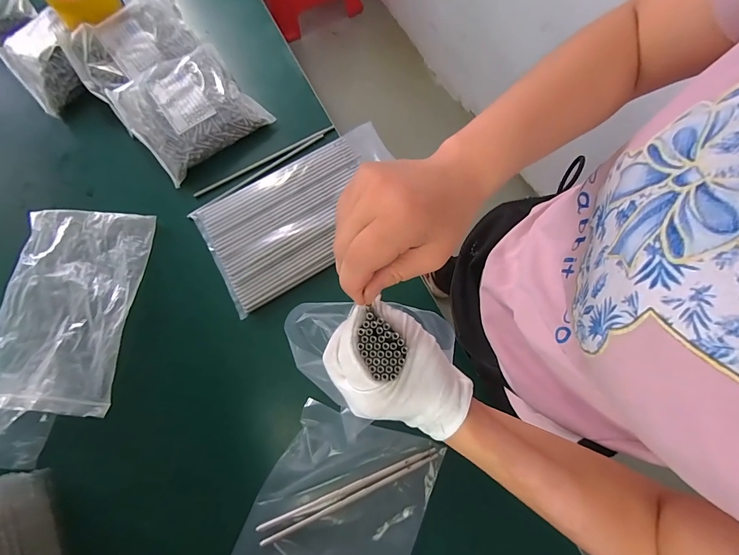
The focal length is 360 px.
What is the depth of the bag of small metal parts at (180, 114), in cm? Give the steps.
Edge pixels: (127, 130), (224, 63)
Physical size ≈ 19.4 cm
Size in the image = √((224 − 127)² + (130 − 63)²) = 118 px
Depth = focal length × physical size / size in the image = 360 × 19.4 / 118 = 59.2 cm
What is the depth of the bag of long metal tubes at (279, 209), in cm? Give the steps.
Edge pixels: (208, 250), (393, 157)
Physical size ≈ 31.8 cm
Size in the image = √((393 − 208)² + (250 − 157)²) = 207 px
Depth = focal length × physical size / size in the image = 360 × 31.8 / 207 = 55.3 cm
